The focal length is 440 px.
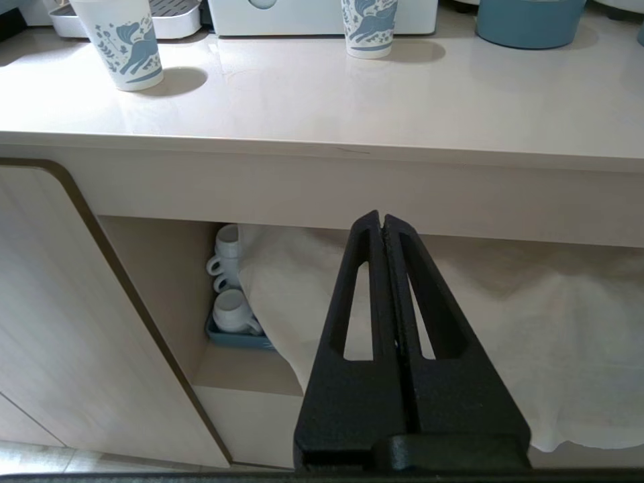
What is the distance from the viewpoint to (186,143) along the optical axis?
394mm

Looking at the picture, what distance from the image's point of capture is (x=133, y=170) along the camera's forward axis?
43.2 centimetres

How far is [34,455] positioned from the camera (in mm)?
1098

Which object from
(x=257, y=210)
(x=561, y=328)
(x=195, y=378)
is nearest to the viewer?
(x=257, y=210)

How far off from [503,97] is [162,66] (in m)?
0.373

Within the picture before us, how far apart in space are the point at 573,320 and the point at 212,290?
23.73 inches

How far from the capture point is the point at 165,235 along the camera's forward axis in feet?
2.097

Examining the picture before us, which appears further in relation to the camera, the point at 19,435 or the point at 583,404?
the point at 19,435

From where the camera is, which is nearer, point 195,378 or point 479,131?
point 479,131

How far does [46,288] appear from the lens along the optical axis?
1.918 feet

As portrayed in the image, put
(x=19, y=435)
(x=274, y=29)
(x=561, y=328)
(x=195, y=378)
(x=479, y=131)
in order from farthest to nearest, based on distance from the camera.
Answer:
(x=19, y=435) > (x=195, y=378) > (x=561, y=328) > (x=274, y=29) > (x=479, y=131)

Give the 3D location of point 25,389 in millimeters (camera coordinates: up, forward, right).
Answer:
(-277, 841, -554)

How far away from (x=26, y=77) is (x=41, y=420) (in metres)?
0.770

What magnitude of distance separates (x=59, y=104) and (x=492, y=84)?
0.437 m

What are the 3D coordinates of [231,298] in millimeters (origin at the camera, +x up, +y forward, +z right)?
(-100, 779, -159)

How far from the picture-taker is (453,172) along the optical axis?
372 mm

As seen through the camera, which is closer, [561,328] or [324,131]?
[324,131]

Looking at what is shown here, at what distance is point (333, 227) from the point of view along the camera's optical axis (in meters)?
0.444

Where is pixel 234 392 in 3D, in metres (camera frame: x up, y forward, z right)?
(-0.258, 0.750, -0.148)

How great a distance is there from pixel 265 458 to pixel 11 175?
2.485ft

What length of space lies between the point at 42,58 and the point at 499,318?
695 mm

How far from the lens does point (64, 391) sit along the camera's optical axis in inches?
32.12

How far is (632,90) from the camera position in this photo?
0.414m
